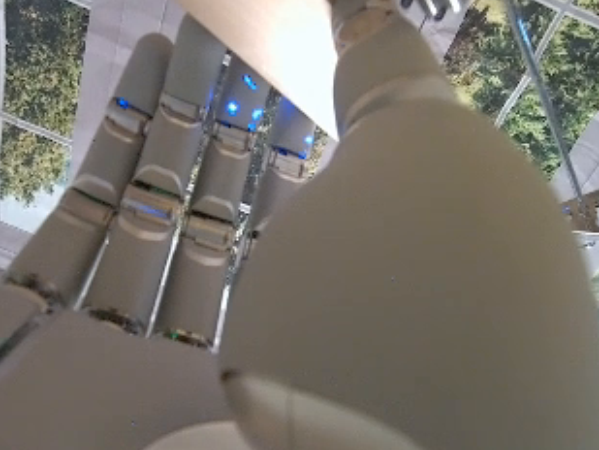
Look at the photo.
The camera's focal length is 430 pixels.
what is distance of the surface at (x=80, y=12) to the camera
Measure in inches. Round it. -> Approximately 23 inches
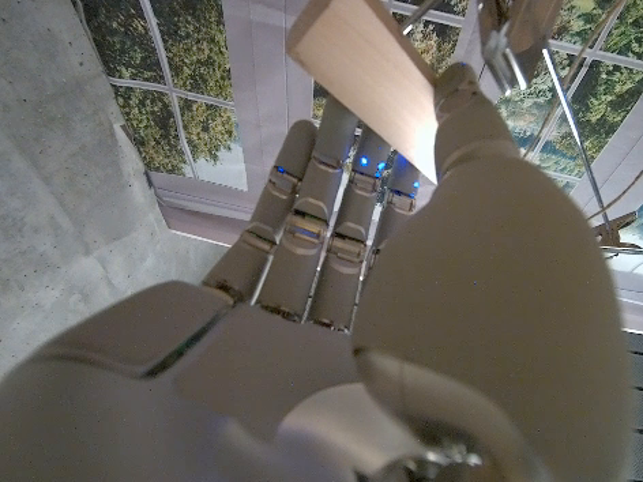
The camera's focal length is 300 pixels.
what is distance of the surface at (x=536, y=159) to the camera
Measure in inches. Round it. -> Approximately 22 inches
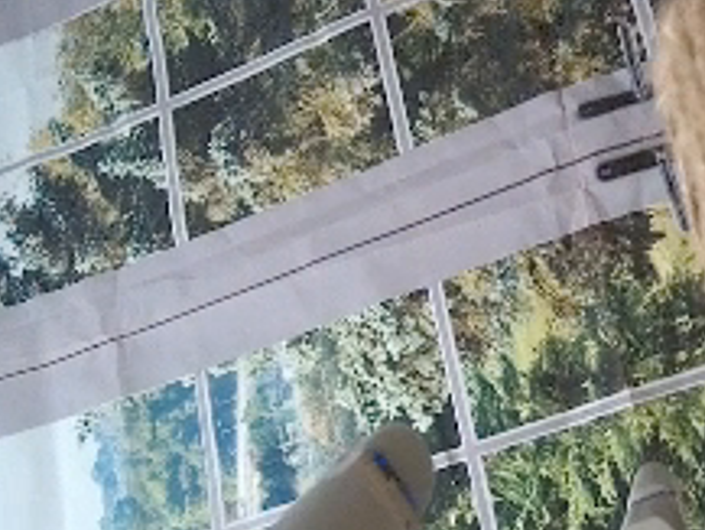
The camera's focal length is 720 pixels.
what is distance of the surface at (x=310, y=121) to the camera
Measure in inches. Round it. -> Approximately 25 inches
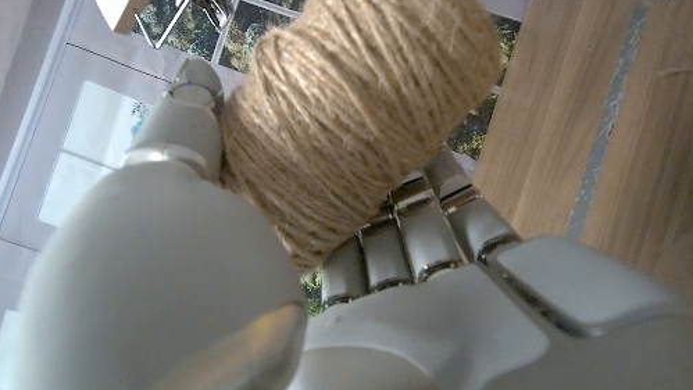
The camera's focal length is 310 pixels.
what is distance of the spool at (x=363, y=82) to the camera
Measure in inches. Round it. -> Approximately 3 inches
